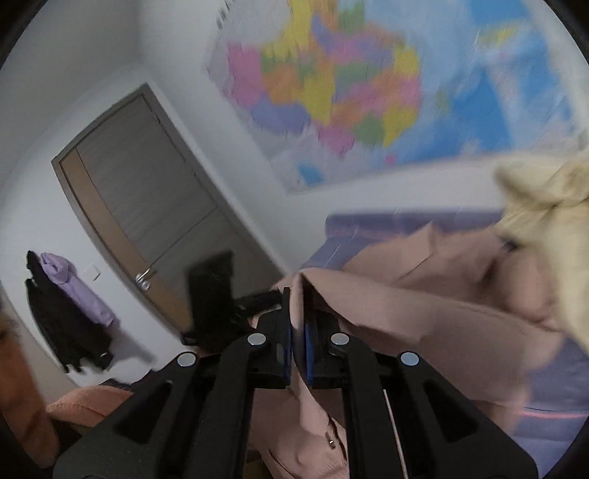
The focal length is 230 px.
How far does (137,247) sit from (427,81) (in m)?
1.706

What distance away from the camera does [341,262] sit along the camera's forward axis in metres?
0.600

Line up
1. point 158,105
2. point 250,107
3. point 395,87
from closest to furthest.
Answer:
point 395,87 → point 250,107 → point 158,105

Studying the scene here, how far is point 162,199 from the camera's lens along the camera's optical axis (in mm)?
1357

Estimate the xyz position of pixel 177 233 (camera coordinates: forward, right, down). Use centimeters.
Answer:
(143.7, -81.7, -7.2)

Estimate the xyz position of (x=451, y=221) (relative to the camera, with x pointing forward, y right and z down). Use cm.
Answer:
(40.1, 32.8, -4.5)

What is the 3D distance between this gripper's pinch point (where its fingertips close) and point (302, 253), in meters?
1.211

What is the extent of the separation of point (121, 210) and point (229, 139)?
0.957 meters

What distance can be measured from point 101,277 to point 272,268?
135.6cm

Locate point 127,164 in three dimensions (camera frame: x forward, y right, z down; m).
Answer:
(1.198, -1.163, -0.549)

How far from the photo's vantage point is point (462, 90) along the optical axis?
0.712ft

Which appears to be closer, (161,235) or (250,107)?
(250,107)

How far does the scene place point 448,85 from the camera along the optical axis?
0.755 feet

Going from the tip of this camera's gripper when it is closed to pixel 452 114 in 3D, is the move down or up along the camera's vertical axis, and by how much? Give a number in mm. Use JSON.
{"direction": "up", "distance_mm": 247}

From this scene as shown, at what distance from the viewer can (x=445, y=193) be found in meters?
0.387

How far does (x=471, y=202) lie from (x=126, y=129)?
1892 millimetres

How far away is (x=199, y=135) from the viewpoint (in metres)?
1.230

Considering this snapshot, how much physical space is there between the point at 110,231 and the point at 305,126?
1452mm

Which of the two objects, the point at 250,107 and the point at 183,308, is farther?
the point at 183,308

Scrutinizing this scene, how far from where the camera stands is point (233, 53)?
50.7cm

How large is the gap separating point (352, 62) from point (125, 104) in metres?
1.707

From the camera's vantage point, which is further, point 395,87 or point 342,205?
point 342,205

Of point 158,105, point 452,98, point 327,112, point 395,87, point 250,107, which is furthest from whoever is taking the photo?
point 158,105

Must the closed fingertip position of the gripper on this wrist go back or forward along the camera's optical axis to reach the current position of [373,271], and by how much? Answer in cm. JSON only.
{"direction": "forward", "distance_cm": 31.9}

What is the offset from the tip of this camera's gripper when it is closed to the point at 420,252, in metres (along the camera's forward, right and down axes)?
(0.269, 0.242, -0.019)

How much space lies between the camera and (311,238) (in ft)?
3.569

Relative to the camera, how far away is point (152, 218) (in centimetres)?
134.2
